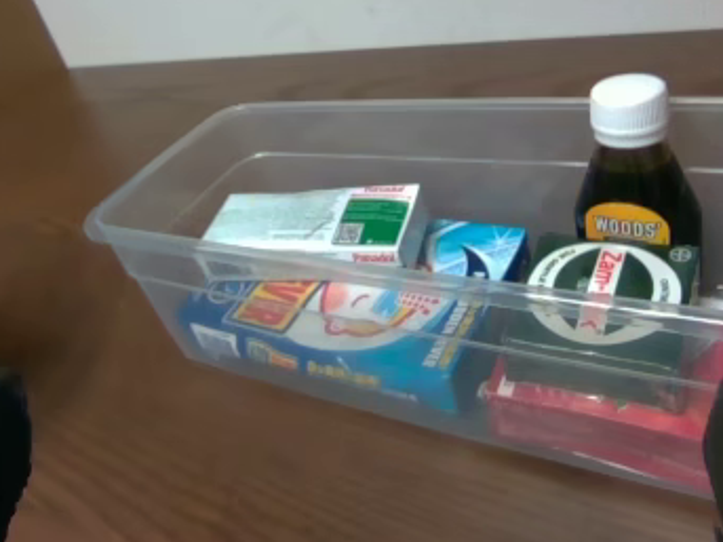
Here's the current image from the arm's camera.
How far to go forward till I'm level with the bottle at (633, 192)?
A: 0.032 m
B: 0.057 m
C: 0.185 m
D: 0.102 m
C
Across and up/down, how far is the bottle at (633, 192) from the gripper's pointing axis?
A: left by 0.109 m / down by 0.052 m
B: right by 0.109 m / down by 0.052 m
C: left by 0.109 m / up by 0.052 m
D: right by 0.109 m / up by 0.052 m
B
